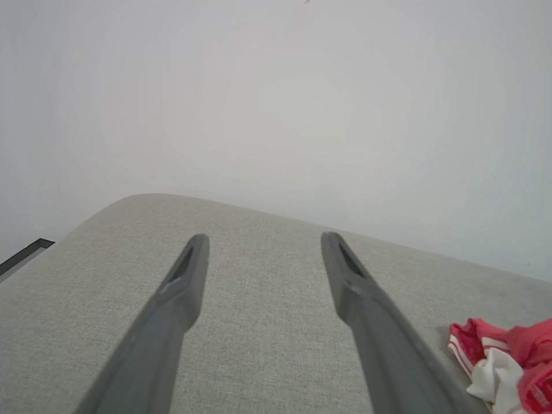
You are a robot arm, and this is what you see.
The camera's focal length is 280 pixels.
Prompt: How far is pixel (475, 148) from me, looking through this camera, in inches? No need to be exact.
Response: The depth is 23 inches.

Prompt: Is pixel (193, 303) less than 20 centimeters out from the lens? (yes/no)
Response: Yes

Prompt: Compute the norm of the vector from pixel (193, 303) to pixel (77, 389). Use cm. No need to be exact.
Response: The distance is about 19 centimeters.

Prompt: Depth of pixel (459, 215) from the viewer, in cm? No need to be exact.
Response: About 65 centimeters.

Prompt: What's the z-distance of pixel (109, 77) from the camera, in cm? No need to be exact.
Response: Close to 55 centimeters.

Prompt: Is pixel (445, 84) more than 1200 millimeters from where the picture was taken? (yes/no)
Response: No

